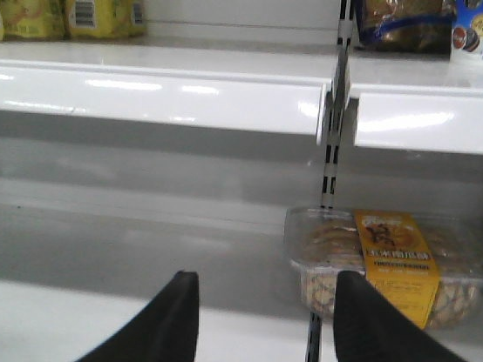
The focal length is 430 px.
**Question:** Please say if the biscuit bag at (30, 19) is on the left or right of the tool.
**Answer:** Left

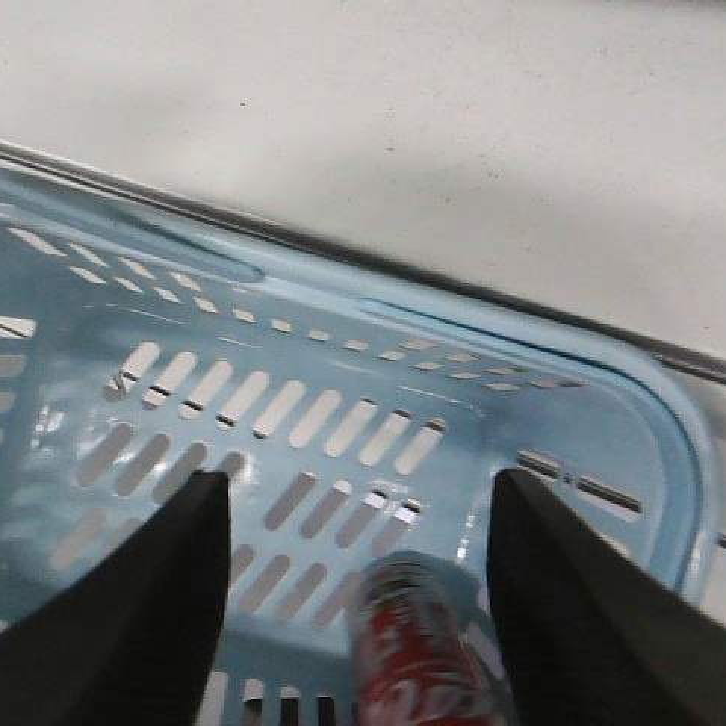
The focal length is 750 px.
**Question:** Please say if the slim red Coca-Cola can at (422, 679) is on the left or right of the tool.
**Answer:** Right

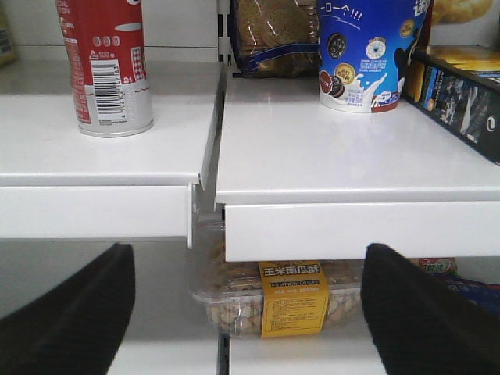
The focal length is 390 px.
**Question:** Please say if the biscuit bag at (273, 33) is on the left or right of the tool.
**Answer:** Right

